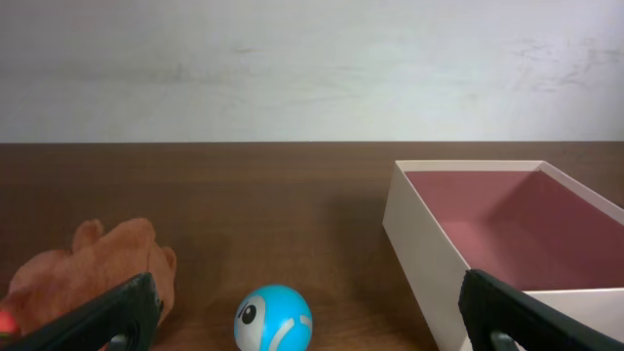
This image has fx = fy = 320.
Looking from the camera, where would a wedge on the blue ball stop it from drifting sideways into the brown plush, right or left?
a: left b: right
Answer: a
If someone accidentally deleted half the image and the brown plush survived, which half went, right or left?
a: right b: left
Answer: a
